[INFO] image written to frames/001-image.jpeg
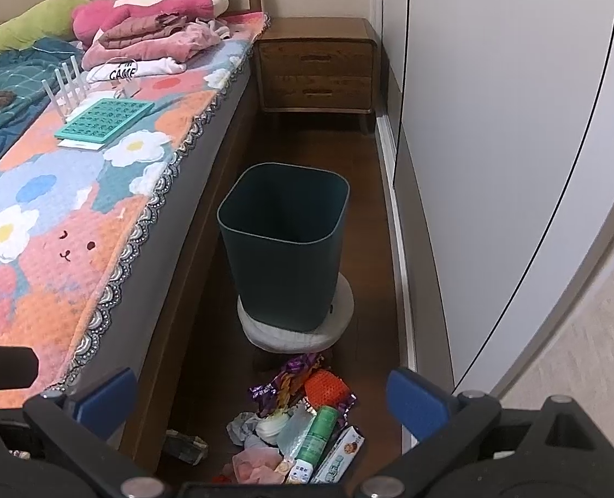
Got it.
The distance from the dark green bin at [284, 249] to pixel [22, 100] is 110 cm.
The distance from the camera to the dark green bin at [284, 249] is 67 cm.
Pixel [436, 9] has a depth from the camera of 66 cm.
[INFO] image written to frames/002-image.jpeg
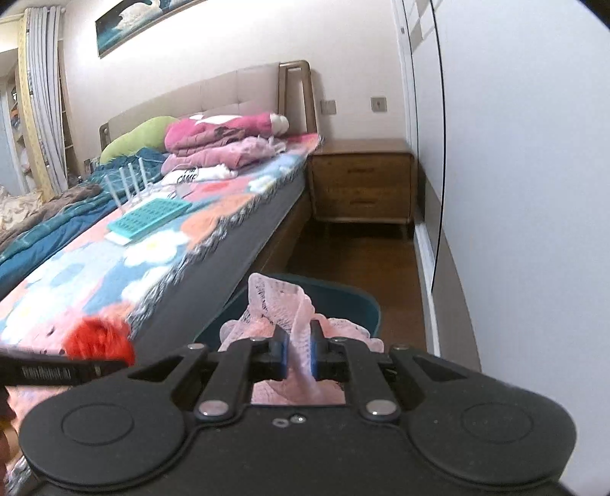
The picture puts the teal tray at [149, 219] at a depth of 67 cm.
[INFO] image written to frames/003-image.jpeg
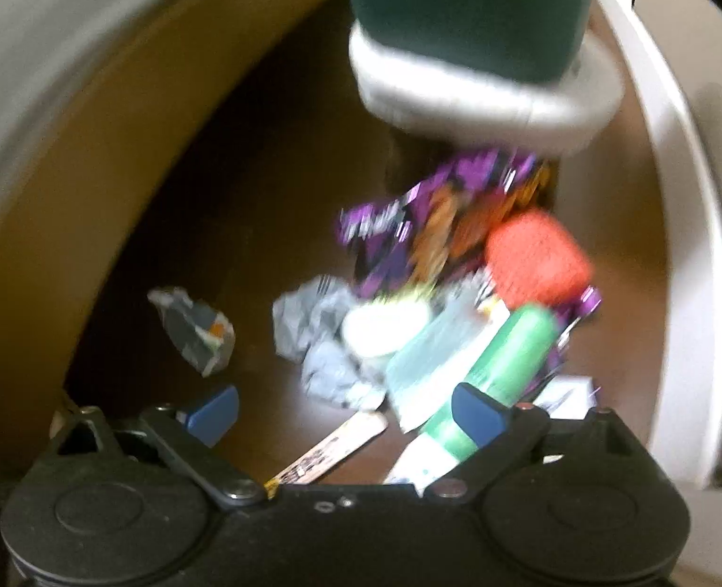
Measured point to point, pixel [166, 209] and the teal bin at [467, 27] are 46 cm apart.
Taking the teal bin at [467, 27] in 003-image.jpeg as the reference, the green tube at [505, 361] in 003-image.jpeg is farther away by 7 cm.
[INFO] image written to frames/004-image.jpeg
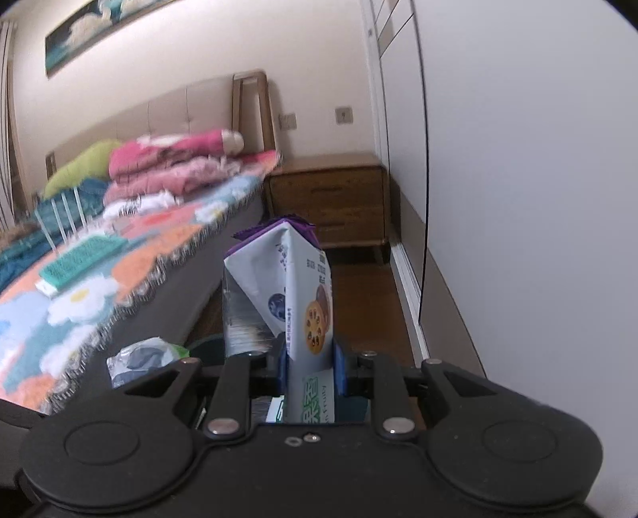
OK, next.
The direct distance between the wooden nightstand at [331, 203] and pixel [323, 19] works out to 97 cm.
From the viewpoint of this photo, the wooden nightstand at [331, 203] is 116 cm away.
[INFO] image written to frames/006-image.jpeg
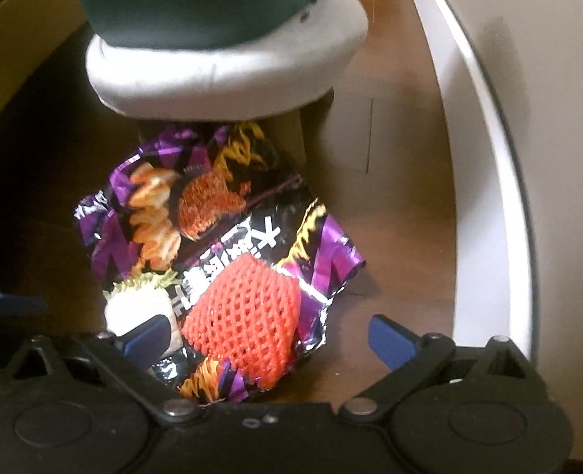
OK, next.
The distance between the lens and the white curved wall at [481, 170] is 24 cm.
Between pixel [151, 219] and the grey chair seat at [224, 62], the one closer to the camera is the grey chair seat at [224, 62].
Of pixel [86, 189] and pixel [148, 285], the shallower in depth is pixel [148, 285].
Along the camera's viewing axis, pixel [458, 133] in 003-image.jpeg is 25 cm out.
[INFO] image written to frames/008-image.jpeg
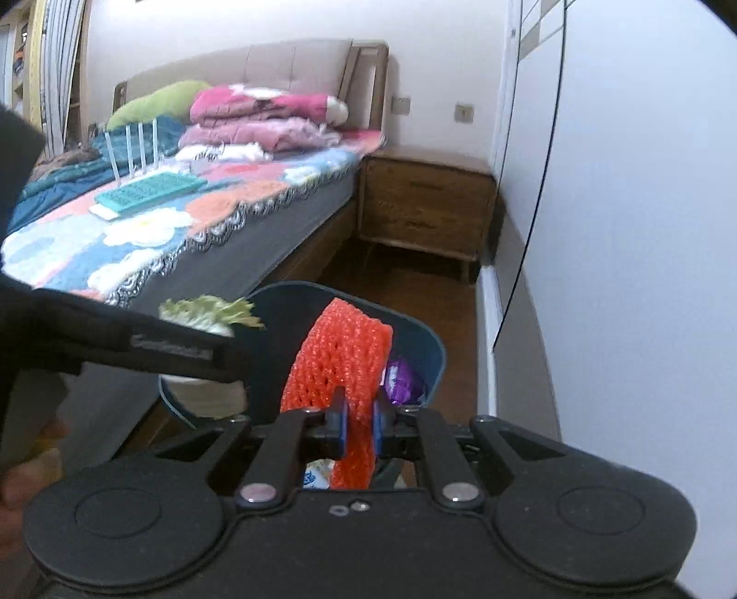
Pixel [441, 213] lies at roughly 117 cm from the camera.
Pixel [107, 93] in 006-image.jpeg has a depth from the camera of 19 cm.
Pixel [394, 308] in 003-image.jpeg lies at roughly 30 cm from the camera.
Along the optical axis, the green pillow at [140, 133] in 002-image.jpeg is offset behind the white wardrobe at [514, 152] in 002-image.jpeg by 112 cm.
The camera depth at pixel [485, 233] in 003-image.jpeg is 31 cm.
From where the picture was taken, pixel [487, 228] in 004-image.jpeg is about 34 cm away.
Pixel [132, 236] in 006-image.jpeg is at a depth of 23 cm.
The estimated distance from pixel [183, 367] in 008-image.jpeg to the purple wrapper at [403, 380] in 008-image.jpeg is 25 cm.
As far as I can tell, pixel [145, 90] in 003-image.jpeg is 21 cm from the camera.
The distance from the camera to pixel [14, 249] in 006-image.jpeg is 33 cm.
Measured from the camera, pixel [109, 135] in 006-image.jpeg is 40 cm away.
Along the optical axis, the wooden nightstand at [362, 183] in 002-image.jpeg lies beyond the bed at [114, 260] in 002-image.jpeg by 69 cm.
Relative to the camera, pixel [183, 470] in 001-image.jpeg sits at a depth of 78 cm.
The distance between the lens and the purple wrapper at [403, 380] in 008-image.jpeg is 33 cm.
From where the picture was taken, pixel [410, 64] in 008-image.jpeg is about 119 cm away.
